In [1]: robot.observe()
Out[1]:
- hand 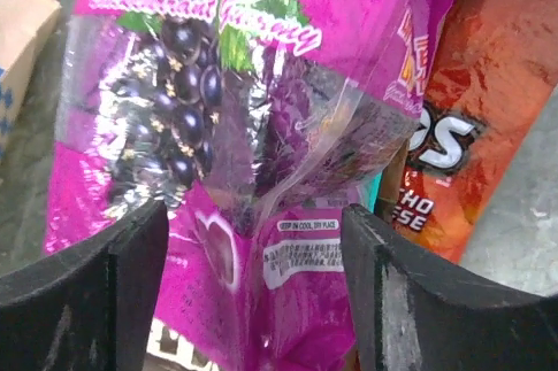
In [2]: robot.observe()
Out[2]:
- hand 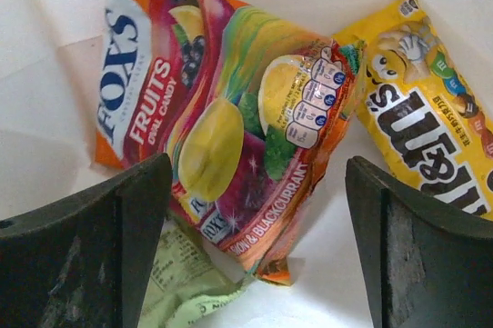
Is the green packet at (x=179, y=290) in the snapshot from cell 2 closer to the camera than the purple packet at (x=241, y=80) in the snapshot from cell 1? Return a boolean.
false
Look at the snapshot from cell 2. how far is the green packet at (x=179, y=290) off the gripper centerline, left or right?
left: 4.0 centimeters
